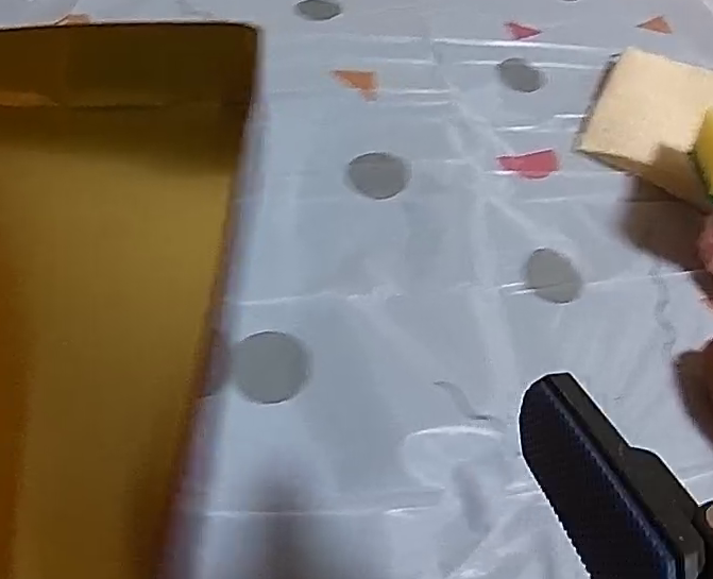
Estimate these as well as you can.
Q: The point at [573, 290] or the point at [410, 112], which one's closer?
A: the point at [573, 290]
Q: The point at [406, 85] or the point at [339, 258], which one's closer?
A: the point at [339, 258]
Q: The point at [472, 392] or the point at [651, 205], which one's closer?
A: the point at [472, 392]
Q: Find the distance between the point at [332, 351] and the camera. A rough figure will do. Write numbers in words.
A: twenty-five centimetres
